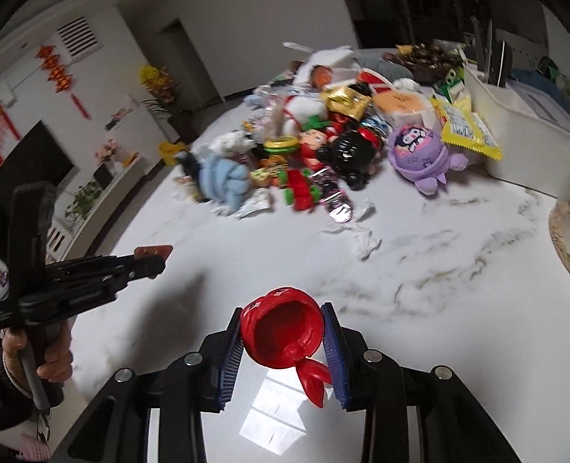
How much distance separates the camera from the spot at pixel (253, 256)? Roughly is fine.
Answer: 0.25 m or so.
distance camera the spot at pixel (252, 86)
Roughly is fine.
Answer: About 3.38 m.
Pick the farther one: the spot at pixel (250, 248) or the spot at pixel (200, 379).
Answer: Looks like the spot at pixel (250, 248).
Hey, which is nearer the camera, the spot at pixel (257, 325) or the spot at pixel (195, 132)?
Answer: The closer one is the spot at pixel (257, 325).
